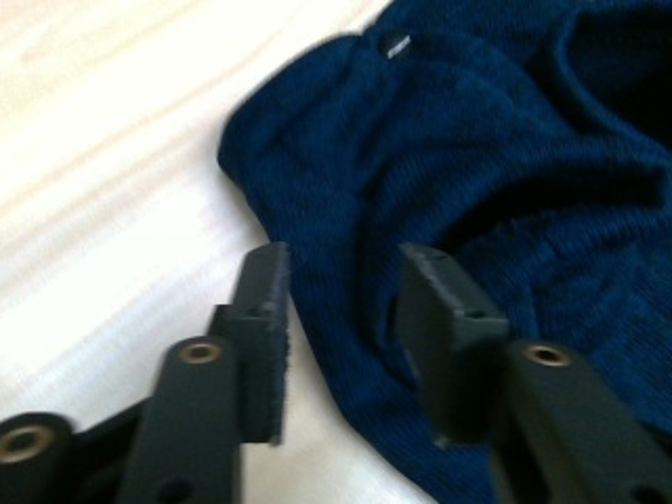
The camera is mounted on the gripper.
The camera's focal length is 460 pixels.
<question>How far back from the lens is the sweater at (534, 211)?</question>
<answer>14.7 centimeters</answer>
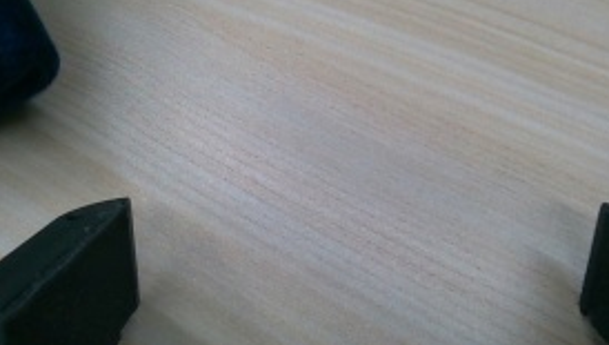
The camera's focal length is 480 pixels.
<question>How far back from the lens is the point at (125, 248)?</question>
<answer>7.9 centimeters</answer>
